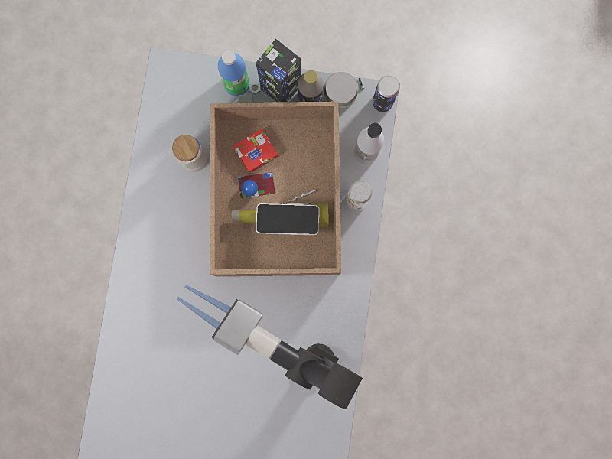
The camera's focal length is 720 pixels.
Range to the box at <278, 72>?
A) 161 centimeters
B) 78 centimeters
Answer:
A
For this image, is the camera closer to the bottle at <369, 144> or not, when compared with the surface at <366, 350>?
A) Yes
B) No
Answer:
A
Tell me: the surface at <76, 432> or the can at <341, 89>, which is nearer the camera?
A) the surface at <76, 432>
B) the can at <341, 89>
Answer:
B
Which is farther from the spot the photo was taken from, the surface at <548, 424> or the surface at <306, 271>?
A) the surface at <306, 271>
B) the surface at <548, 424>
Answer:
B
